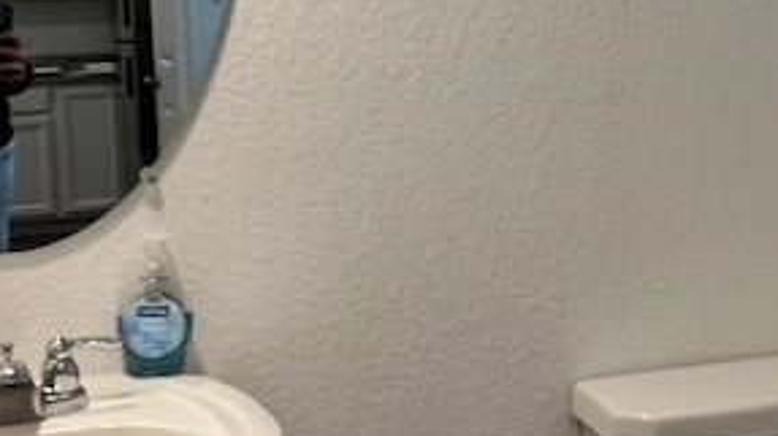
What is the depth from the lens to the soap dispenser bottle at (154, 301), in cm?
168.9
